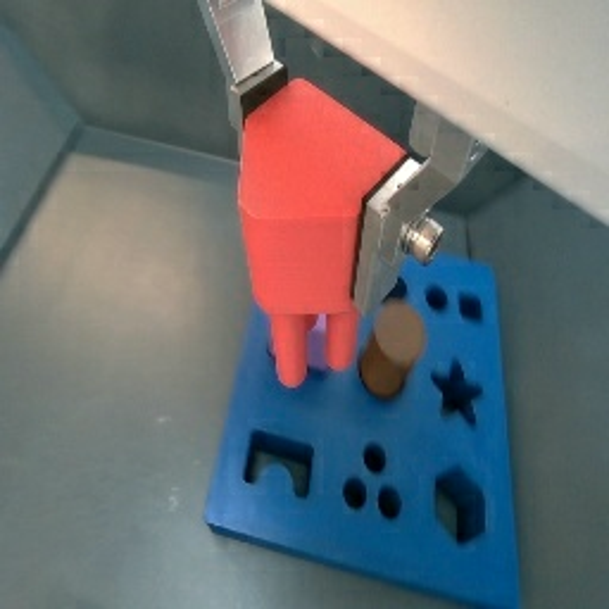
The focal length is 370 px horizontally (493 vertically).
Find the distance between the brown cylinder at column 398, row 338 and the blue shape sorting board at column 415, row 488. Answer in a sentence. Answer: The straight-line distance between the brown cylinder at column 398, row 338 and the blue shape sorting board at column 415, row 488 is 8.9 cm.
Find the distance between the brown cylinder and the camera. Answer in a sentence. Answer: Looking through the camera, the brown cylinder is about 27.7 cm away.
